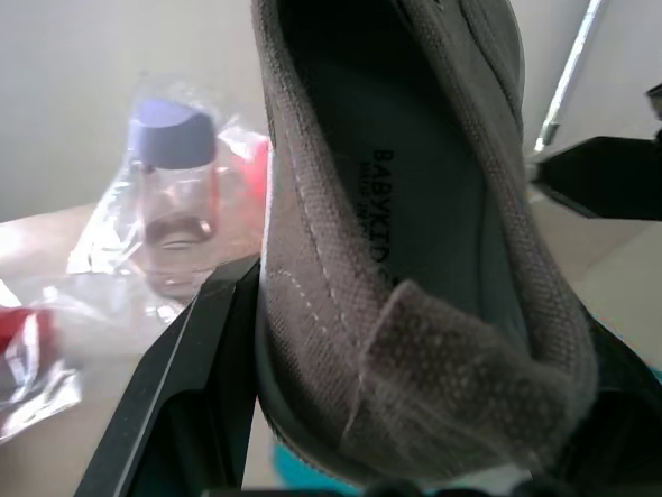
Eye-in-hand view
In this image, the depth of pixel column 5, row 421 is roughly 245 mm.
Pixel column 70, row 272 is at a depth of 342 mm.
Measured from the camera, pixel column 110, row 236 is 369 mm away.
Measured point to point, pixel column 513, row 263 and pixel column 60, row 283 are 351 mm apart.
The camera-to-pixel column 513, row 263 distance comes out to 67 mm.
